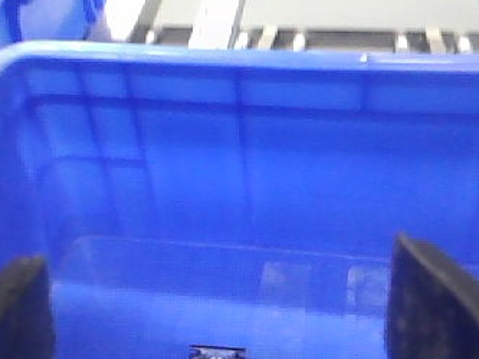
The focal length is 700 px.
How much does the wrist need to advance for the fingertips to be even with the blue crate near (219, 198), in m? No need to be exact. 0.30 meters
